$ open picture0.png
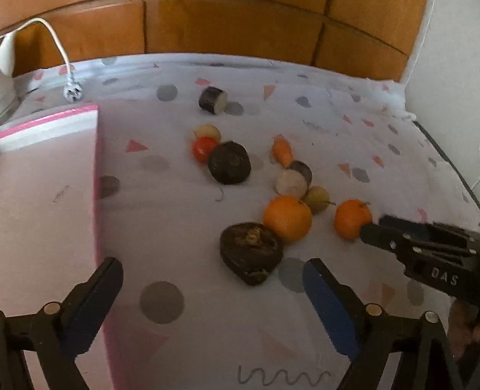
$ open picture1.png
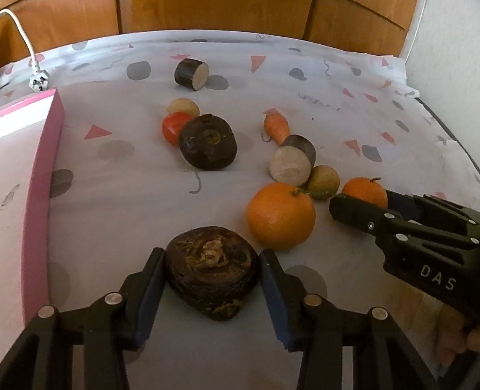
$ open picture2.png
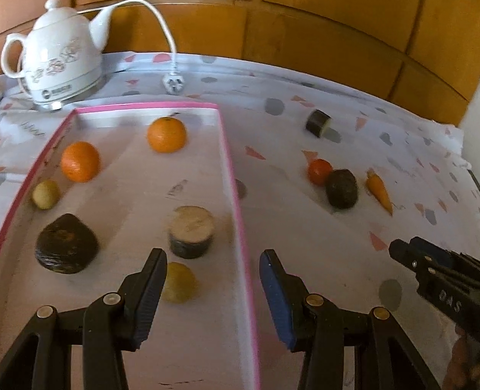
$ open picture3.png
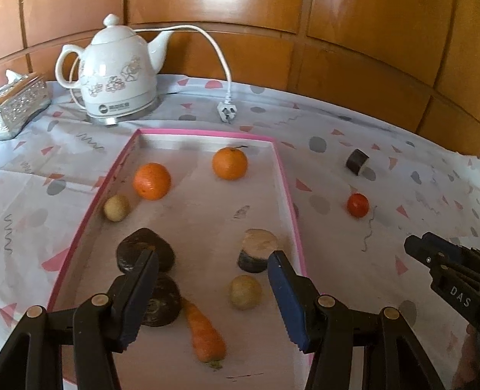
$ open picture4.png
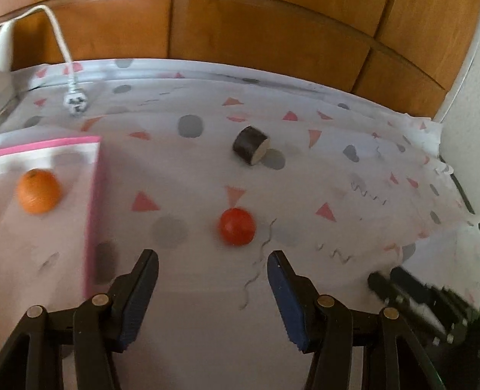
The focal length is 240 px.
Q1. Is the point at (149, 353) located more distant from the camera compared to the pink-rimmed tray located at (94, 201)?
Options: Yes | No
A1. No

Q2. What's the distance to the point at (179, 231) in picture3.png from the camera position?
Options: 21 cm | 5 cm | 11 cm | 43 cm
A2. 21 cm

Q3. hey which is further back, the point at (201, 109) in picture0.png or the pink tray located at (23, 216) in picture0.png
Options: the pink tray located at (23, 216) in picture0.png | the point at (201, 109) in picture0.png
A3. the point at (201, 109) in picture0.png

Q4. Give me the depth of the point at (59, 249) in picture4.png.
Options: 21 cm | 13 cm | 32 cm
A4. 13 cm

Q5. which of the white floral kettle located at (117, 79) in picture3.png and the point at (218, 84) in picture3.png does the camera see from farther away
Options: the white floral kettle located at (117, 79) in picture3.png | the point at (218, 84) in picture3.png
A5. the point at (218, 84) in picture3.png

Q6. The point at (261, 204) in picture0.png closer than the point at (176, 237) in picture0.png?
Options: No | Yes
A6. No

